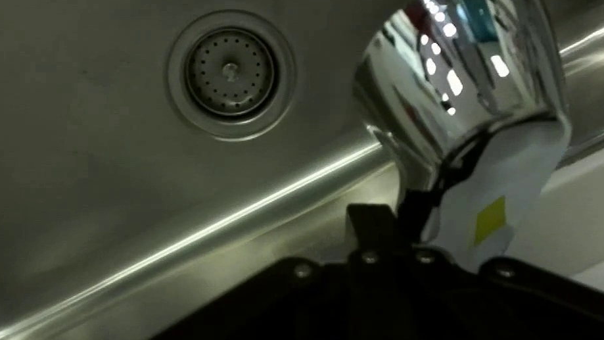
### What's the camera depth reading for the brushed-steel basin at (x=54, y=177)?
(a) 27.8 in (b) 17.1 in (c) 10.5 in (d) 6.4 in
b

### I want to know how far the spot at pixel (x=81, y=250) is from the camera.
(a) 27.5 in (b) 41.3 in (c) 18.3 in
c

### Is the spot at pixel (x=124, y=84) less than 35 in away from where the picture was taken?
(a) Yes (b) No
a

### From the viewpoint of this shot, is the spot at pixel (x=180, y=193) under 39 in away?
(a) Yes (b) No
a

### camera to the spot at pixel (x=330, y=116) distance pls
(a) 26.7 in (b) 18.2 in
b

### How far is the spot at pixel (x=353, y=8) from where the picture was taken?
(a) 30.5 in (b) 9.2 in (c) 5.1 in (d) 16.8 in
d

